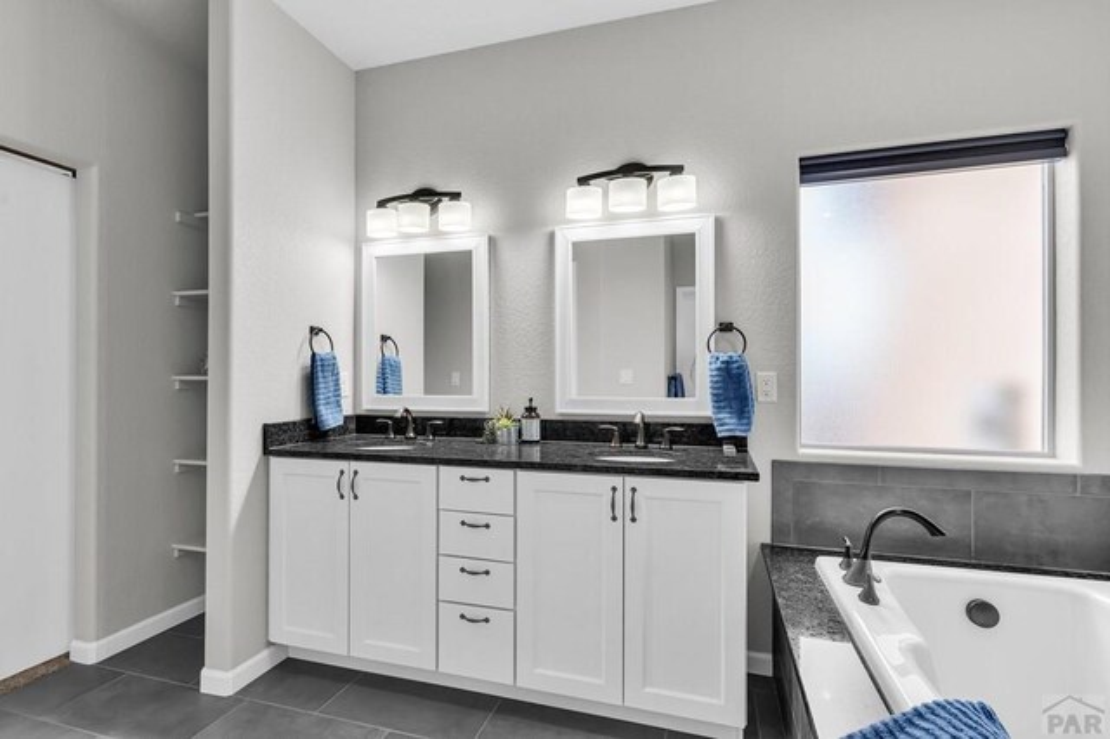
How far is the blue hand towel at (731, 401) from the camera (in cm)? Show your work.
Opposite edges: (730, 351), (733, 438)
True span ≈ 35.0 cm
Apparent span = √((733 - 730)² + (438 - 351)²) = 87 px
Focal length ≈ 570 px
Depth = focal length × true span / apparent span = 570 × 35.0 / 87 = 229.3 cm
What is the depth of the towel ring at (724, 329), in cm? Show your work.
Opposite edges: (706, 342), (748, 342)
True span ≈ 17.9 cm
Apparent span = 748 - 706 = 42 px
Depth = focal length × true span / apparent span = 570 × 17.9 / 42 = 242.9 cm
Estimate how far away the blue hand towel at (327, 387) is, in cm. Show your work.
Opposite edges: (323, 351), (329, 431)
True span ≈ 37.2 cm
Apparent span = √((329 - 323)² + (431 - 351)²) = 80 px
Depth = focal length × true span / apparent span = 570 × 37.2 / 80 = 265.1 cm
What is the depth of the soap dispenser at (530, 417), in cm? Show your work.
Opposite edges: (530, 396), (530, 443)
True span ≈ 21.3 cm
Apparent span = 443 - 396 = 47 px
Depth = focal length × true span / apparent span = 570 × 21.3 / 47 = 258.3 cm
